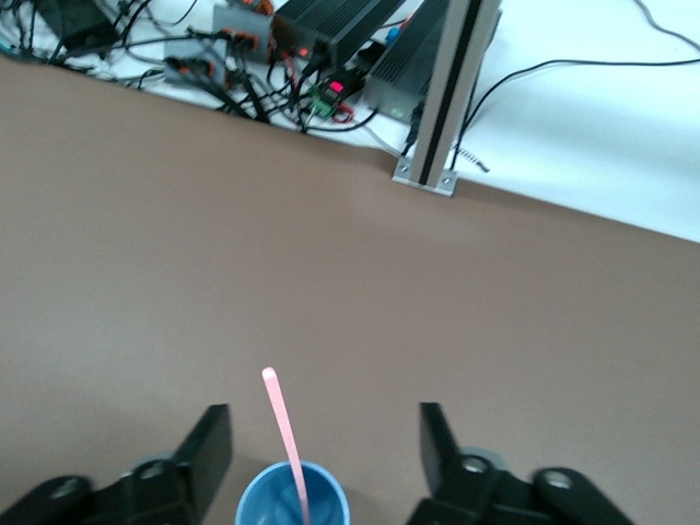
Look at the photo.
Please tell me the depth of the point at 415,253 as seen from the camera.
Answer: 20.0 in
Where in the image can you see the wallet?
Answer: The camera can't see the wallet from here.
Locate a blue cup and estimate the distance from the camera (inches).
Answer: 267,505, 13.1 in
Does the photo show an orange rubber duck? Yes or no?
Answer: No
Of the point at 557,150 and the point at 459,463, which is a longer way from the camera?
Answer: The point at 557,150
